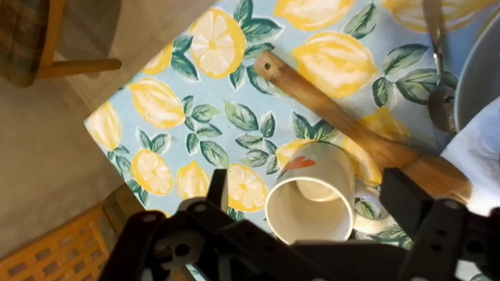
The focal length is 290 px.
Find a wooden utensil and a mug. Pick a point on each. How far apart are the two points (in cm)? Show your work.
Wooden utensil: pixel (433, 173), depth ≈ 29.1 cm
Mug: pixel (311, 214), depth ≈ 31.6 cm
Gap across the image ≈ 12.7 cm
Depth gap = 31.6 − 29.1 = 2.5 cm
Distance = √(gap across the image² + depth gap²) = √(12.7² + 2.5²) = 12.9 cm
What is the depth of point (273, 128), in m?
0.347
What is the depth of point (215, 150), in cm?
39.4
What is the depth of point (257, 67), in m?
0.327
